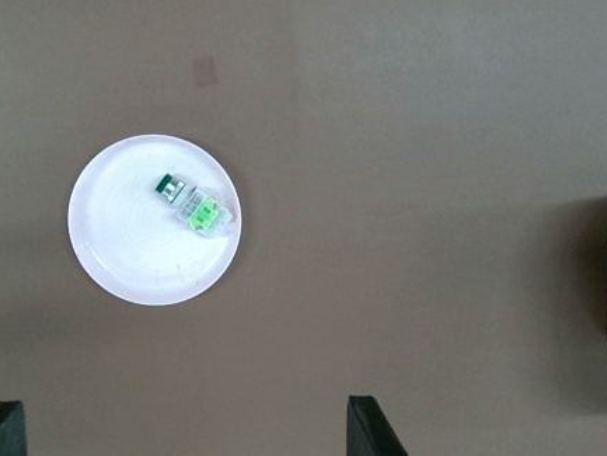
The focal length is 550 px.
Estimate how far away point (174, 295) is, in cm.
58.9
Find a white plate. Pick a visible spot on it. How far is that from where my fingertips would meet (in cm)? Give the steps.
Where the fingertips would meet: pixel (190, 409), depth: about 16.4 cm
White plate: pixel (133, 247), depth: about 59.0 cm
Ahead = object depth - fingertip depth = 59.0 - 16.4 = 42.6 cm
Right of the fingertips: about -8.8 cm
Down from the fingertips: about -1.5 cm
Total distance = sqrt(ahead^2 + right^2 + down^2) = sqrt(42.6^2 + (-8.8)^2 + (-1.5)^2) = 43.5 cm
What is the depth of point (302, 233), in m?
0.60
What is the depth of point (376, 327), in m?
0.61
